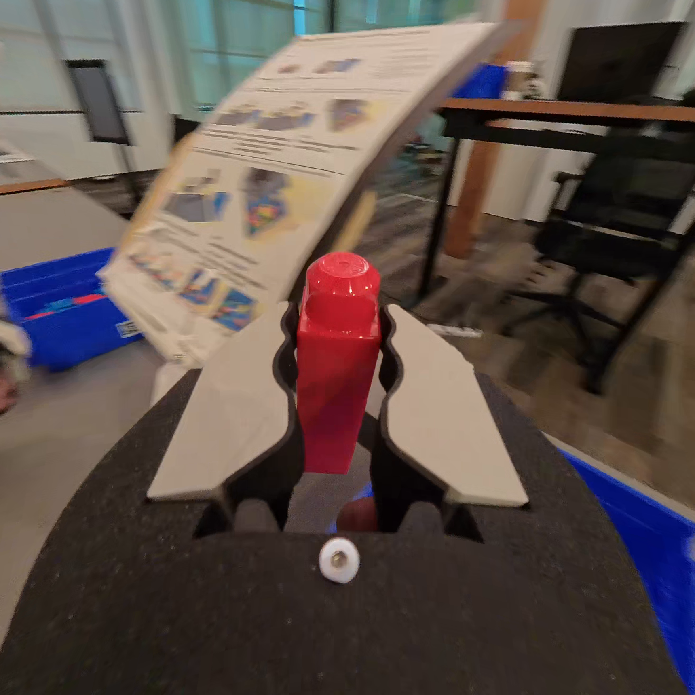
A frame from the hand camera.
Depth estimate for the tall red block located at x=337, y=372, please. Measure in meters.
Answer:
It's about 0.127 m away.
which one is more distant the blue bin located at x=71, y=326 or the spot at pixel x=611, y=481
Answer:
the blue bin located at x=71, y=326
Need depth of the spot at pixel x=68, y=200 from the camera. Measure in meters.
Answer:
Around 1.350 m.
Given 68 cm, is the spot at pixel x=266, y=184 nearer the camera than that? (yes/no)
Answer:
yes
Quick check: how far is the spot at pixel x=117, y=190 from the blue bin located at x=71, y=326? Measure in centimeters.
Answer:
461.6 cm
